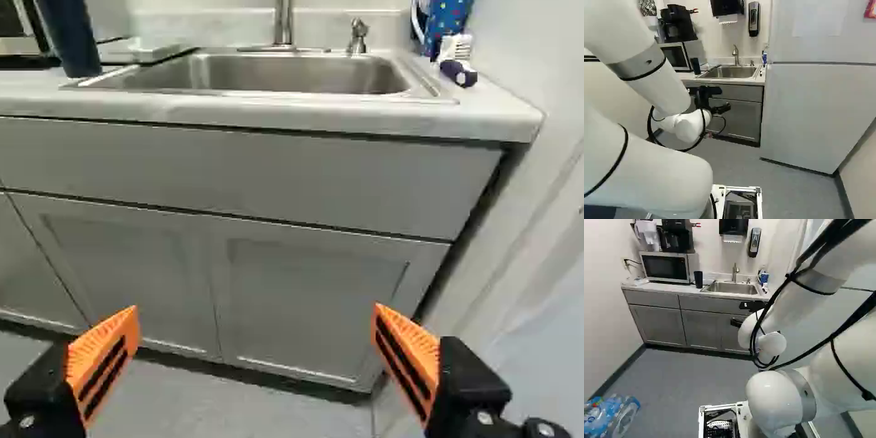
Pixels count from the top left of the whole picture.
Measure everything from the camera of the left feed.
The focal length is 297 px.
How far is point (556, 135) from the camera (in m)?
0.34
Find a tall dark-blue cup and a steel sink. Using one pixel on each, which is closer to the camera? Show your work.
Tall dark-blue cup: pixel (63, 21), depth: about 52.0 cm
Steel sink: pixel (255, 74), depth: about 81.9 cm
Comparison: 52.0 < 81.9
Answer: tall dark-blue cup
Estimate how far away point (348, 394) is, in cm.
91.6
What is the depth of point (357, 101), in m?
0.41
